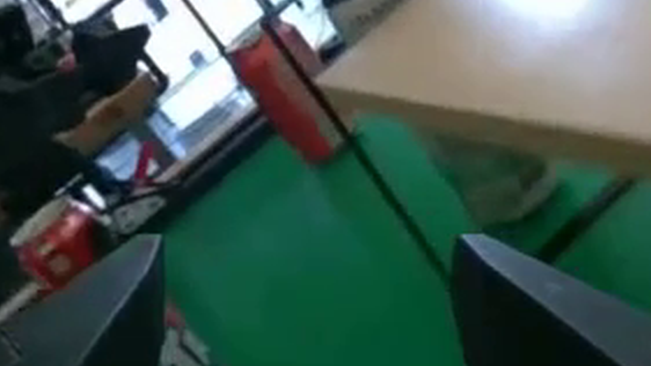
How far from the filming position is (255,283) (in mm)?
507

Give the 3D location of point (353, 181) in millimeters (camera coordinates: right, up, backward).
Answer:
(19, 1, -552)

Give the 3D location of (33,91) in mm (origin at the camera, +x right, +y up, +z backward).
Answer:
(-233, 73, -579)

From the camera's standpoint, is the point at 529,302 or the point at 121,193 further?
the point at 121,193

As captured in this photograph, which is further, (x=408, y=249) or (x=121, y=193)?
(x=121, y=193)

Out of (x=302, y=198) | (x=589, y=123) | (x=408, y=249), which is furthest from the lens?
(x=302, y=198)

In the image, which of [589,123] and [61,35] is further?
[61,35]

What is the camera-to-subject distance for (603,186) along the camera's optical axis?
0.383 m

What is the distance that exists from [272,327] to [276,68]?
9.31 inches

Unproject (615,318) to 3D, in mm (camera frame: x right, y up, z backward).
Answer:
(30, -14, -81)

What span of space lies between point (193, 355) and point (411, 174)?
0.740 feet

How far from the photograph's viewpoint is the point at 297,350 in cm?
41.8

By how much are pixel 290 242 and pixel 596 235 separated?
22.8 cm

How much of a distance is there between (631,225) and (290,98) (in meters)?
0.323

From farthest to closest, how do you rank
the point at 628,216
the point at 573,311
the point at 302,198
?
the point at 302,198
the point at 628,216
the point at 573,311

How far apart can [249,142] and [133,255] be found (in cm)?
67.2

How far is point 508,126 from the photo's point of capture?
18.6 cm

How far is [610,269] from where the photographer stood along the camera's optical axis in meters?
0.335

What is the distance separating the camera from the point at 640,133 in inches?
5.77

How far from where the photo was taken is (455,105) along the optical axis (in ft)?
0.672

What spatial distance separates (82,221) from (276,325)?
181 mm

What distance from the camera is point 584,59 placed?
0.182m

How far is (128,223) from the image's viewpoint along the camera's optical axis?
0.768 metres
